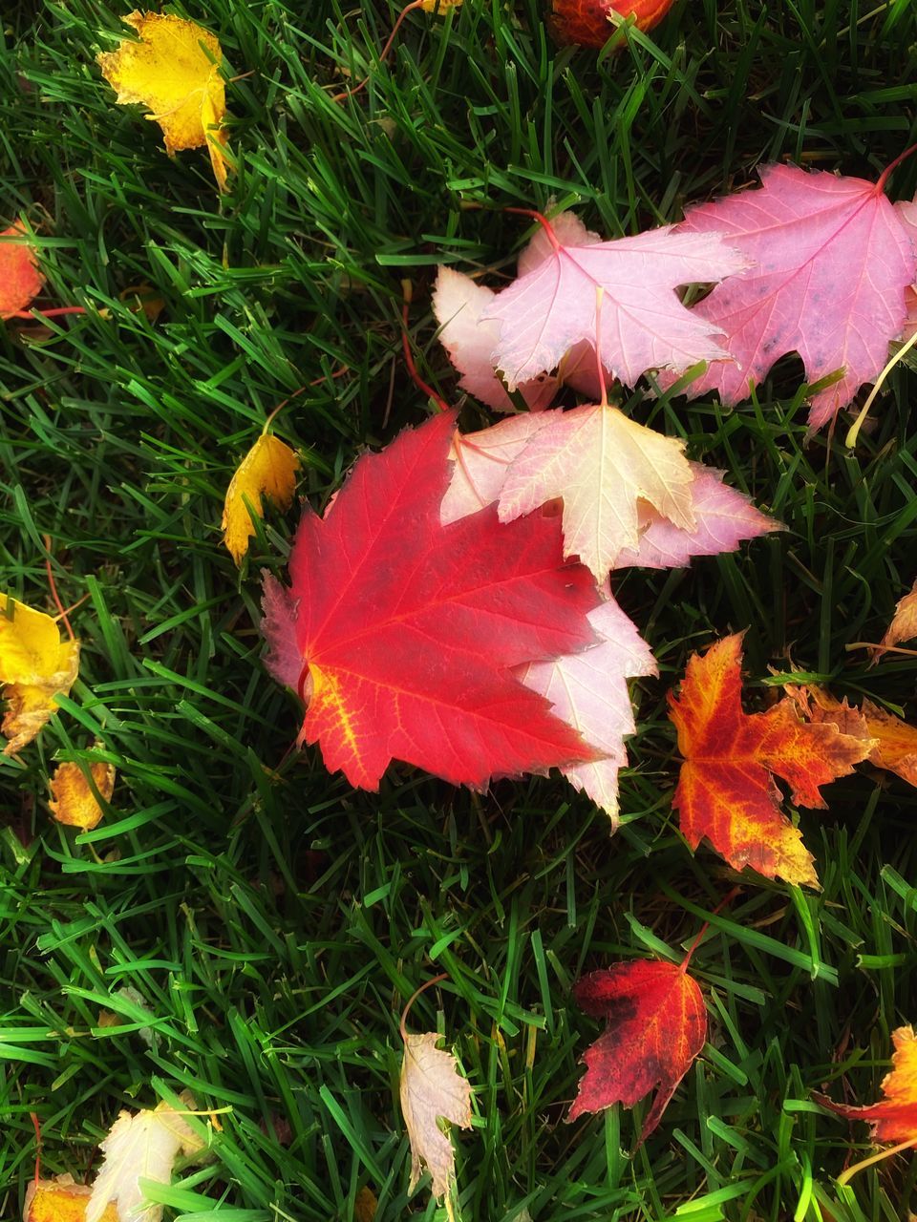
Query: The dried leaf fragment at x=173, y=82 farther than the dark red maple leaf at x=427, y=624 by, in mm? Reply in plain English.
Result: Around 54 millimetres deeper.
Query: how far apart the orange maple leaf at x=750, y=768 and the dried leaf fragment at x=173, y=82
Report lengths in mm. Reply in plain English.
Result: The distance is about 224 millimetres.
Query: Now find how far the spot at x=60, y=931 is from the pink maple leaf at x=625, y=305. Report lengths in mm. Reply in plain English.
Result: Best guess: 201 millimetres.
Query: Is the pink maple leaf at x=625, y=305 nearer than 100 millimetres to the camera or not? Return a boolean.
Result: false
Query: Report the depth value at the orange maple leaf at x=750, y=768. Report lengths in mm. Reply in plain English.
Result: 274 millimetres or so.
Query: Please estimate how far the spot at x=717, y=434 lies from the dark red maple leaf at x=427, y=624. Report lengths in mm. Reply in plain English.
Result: ~86 millimetres
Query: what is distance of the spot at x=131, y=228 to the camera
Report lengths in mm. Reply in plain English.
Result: I'd say 345 millimetres.
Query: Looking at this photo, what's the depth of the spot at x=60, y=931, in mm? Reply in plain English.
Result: It's about 308 millimetres away.
